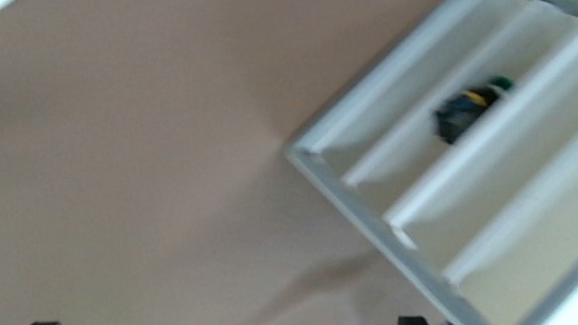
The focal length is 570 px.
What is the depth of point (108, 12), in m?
0.431
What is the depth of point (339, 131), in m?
0.567
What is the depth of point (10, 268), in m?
0.497
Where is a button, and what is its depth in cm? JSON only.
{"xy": [467, 110], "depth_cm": 51.1}
